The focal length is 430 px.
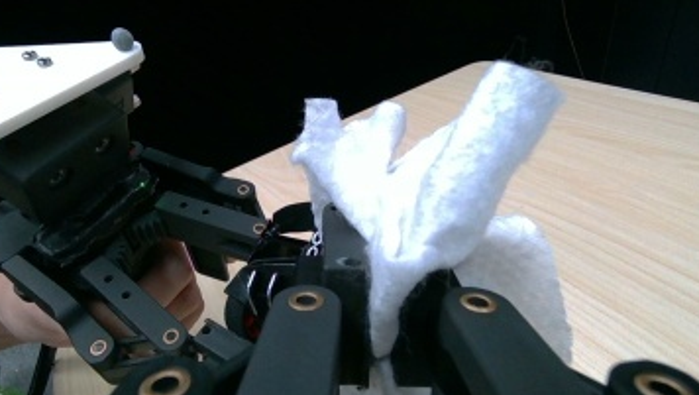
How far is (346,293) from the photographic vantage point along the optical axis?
0.079 meters

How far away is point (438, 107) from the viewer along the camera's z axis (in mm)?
525

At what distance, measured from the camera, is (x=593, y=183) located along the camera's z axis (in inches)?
14.06

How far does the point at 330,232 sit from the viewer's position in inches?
3.50

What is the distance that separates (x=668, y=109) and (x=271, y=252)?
45.1 cm

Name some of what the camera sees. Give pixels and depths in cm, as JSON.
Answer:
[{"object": "crumpled white wipe", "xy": [456, 179], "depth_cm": 7.8}]

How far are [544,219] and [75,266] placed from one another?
0.308m

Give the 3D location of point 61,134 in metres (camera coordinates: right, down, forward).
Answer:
(-0.090, -0.020, 0.128)

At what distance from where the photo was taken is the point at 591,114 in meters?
0.448

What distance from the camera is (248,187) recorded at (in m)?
0.178

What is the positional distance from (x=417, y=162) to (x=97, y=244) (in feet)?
0.412

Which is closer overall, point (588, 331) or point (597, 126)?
point (588, 331)

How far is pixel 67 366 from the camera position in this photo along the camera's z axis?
0.934 ft

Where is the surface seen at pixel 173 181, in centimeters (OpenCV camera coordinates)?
(-7.6, -0.7, 17.9)

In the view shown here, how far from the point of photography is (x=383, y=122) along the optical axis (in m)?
0.098

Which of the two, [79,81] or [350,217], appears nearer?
[350,217]

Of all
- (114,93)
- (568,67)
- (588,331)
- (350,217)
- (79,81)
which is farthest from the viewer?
(568,67)
